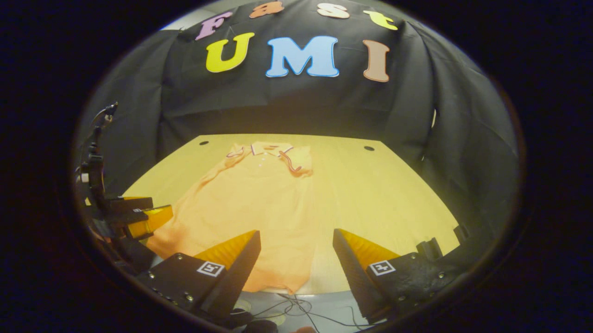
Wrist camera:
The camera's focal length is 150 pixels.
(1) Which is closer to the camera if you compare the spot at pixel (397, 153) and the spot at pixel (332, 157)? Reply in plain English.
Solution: The spot at pixel (332, 157).
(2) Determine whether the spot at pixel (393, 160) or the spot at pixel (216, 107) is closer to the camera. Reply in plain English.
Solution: I'd say the spot at pixel (393, 160).
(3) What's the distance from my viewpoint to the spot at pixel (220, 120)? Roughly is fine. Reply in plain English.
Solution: The spot at pixel (220, 120) sits about 27 in away.
